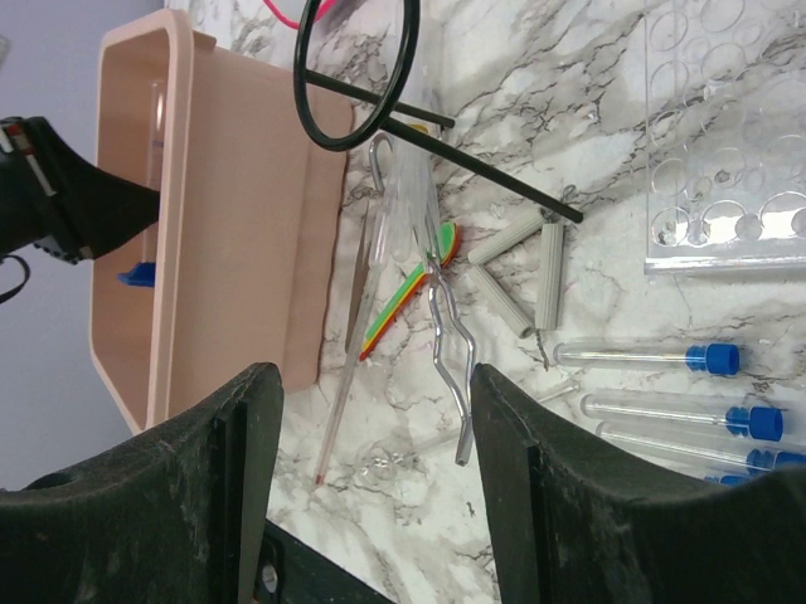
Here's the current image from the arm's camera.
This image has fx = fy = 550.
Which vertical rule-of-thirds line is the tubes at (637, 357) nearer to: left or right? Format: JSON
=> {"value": "right"}
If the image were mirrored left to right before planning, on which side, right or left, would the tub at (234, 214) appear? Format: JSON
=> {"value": "right"}
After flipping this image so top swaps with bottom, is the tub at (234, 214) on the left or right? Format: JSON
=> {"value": "left"}
